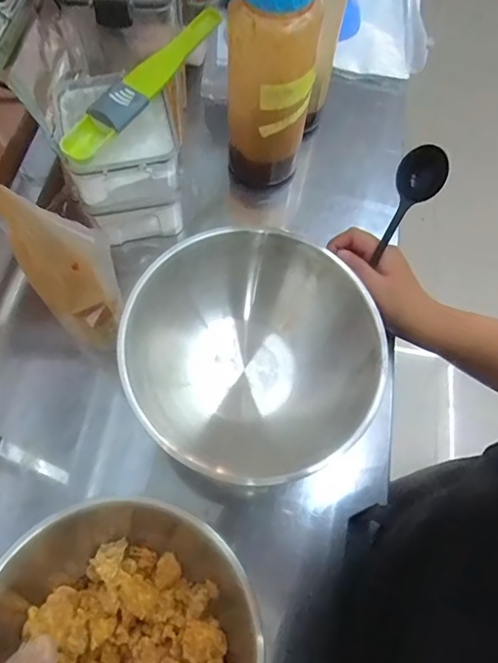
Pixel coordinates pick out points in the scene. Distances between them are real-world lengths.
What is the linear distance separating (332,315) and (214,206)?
16.21 inches

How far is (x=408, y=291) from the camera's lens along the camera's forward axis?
45.7 cm

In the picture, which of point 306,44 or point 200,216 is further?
point 200,216

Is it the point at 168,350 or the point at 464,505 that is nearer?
the point at 464,505

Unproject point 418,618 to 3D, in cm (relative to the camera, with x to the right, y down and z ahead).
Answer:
(12.6, 21.3, 37.8)

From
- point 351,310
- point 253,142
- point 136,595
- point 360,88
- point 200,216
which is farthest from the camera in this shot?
point 200,216

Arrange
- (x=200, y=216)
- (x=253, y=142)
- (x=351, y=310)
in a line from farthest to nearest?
(x=200, y=216) > (x=253, y=142) > (x=351, y=310)

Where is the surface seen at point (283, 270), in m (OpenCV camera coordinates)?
(0.029, -0.053, 0.421)

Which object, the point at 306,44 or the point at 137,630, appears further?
the point at 306,44

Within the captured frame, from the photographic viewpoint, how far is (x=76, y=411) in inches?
31.21

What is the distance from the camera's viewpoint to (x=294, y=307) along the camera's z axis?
434 millimetres

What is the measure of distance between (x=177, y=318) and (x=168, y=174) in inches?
5.53

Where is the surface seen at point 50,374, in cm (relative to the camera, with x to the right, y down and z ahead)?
(-31.5, 6.7, 77.2)

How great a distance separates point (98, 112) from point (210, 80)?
0.853 ft

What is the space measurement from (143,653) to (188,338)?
24.0 cm

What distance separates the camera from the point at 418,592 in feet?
1.257

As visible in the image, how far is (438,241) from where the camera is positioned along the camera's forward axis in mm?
523

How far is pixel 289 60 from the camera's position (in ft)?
1.423

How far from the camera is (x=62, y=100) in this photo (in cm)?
45.2

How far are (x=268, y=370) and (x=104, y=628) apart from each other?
9.25 inches

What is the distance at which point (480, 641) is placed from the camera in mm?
361

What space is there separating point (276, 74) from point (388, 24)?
622 millimetres

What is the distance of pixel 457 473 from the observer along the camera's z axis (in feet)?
1.237
